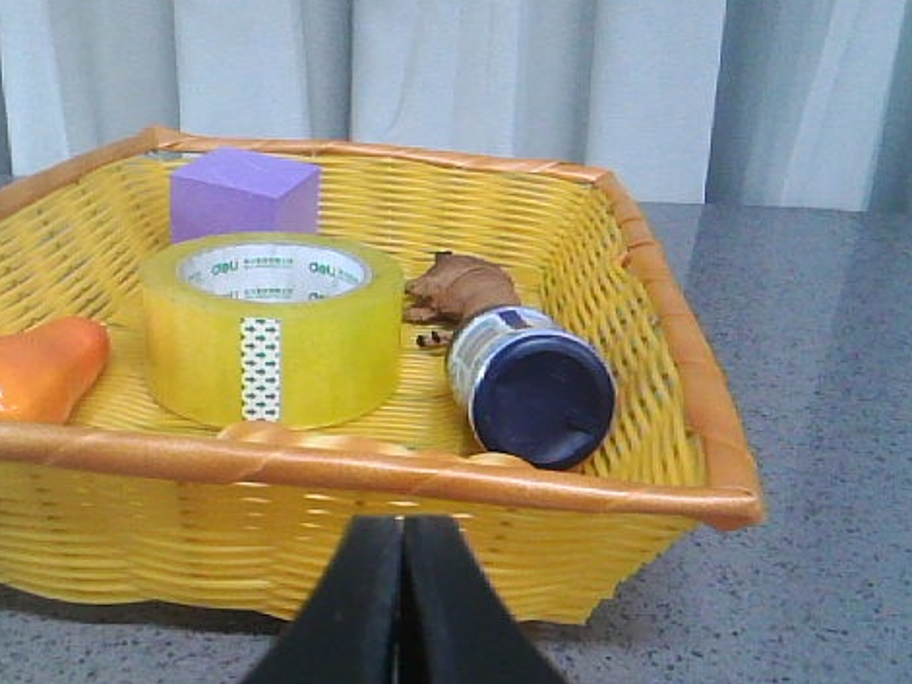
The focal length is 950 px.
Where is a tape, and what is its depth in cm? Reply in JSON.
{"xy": [266, 326], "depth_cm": 35.4}
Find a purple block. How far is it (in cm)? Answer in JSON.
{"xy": [233, 190], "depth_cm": 47.8}
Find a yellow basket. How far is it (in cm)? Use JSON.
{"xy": [128, 502], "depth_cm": 23.7}
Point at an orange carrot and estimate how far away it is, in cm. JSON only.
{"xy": [33, 374], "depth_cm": 33.3}
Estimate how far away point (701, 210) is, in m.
0.718
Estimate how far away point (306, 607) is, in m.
0.089
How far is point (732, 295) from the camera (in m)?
0.557
